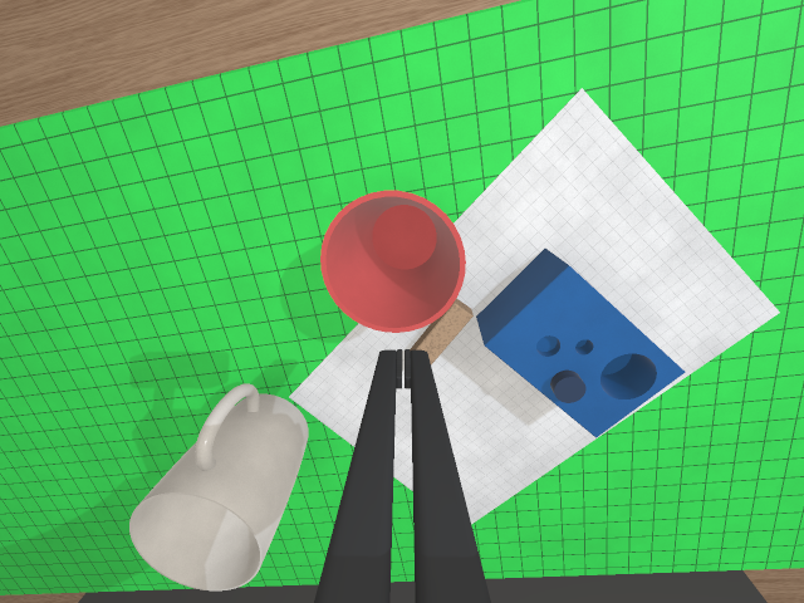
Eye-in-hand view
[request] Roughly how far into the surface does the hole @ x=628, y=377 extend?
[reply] approximately 1.3 inches
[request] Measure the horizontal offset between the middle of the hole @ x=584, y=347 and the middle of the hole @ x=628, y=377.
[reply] approximately 1.5 inches
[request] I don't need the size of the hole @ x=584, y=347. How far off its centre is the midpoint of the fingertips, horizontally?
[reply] approximately 4.7 inches
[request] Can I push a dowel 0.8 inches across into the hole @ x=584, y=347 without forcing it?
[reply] no
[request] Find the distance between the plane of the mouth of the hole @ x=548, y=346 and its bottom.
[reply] approximately 0.3 inches
